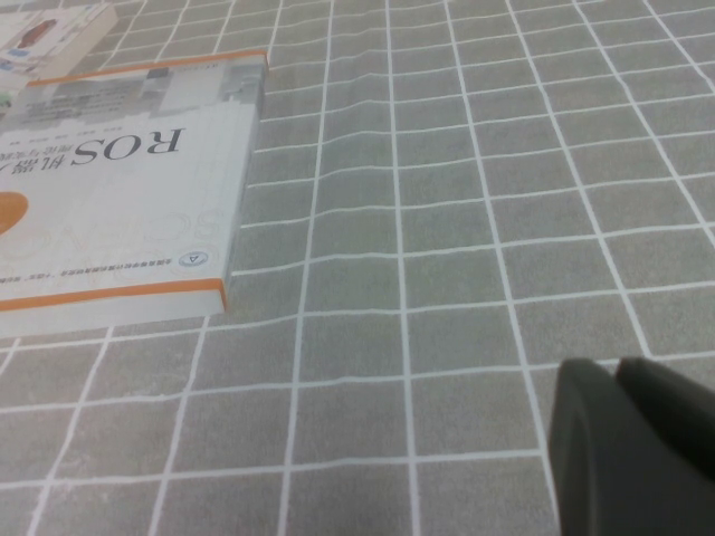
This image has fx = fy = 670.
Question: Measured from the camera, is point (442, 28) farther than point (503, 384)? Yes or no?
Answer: yes

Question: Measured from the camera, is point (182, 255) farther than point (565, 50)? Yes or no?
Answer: no

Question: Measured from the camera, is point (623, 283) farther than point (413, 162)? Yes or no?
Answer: no

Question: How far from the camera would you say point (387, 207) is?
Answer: 13.9 inches

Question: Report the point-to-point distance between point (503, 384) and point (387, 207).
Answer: 5.1 inches

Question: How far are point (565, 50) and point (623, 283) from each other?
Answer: 8.4 inches

